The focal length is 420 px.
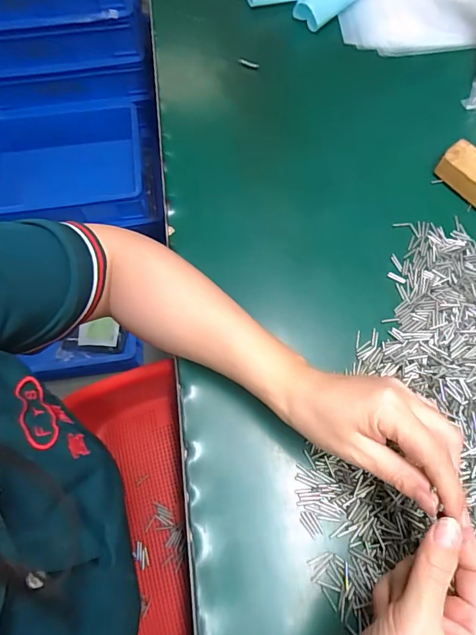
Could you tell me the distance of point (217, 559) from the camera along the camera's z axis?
0.307 metres

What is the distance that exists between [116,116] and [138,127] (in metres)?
0.059

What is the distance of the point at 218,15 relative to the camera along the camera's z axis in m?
0.585

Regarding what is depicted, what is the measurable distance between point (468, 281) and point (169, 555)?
40.0 centimetres

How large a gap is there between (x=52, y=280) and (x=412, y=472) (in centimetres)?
27.1

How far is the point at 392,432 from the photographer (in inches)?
9.59

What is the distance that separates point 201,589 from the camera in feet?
0.983

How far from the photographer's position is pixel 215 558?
1.008 feet

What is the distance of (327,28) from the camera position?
21.22 inches

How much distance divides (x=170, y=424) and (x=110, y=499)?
169mm

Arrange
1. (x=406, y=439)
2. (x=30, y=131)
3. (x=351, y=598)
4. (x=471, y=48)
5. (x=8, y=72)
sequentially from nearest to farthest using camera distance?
(x=406, y=439) → (x=351, y=598) → (x=471, y=48) → (x=8, y=72) → (x=30, y=131)

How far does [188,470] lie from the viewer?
1.090ft

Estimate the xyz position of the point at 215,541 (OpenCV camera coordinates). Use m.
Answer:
(-0.014, 0.167, 0.309)

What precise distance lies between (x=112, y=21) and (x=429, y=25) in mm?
710

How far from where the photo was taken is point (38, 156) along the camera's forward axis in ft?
3.881

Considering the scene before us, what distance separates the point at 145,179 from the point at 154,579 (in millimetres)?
1064

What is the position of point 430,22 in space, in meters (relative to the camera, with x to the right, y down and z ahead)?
(0.257, -0.386, 0.543)

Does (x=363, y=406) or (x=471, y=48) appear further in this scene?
(x=471, y=48)

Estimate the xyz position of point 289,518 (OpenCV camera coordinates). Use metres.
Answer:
(0.041, 0.154, 0.316)

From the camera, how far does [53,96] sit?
1087mm

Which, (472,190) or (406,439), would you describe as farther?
(472,190)

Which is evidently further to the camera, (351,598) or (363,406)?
(351,598)

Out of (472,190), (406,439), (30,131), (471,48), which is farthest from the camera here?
(30,131)
